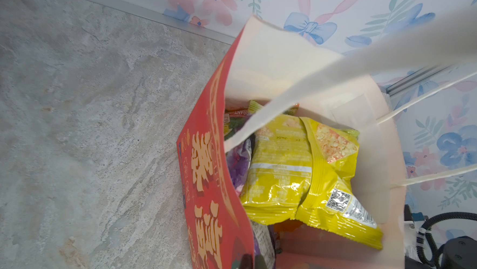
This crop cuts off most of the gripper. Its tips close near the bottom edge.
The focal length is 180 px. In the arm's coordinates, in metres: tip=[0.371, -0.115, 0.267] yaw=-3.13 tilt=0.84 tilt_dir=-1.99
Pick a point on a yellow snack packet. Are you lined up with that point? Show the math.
Yellow snack packet: at (303, 178)
Spot straight below the gripper: (192, 230)
Error right in the image ~ 0.060 m
Error up in the image ~ 0.050 m
Image right, in the arm's axes = (cos(yaw), sin(yaw)) = (cos(-3.13), sin(-3.13)) = (-1.000, -0.012)
Image up, in the arm's axes = (-sin(yaw), cos(yaw)) = (0.012, -1.000)
Move = error right * image right + error up * image up = 0.060 * (-1.000, -0.012) + 0.050 * (0.012, -1.000) = (-0.059, -0.051) m
Goal = tip + move = (0.371, -0.115) + (-0.059, -0.051) = (0.312, -0.166) m
Length of the move = sqrt((-0.059)**2 + (-0.051)**2) = 0.078 m
Lined up (within 0.02 m)? 0.078 >= 0.02, so no
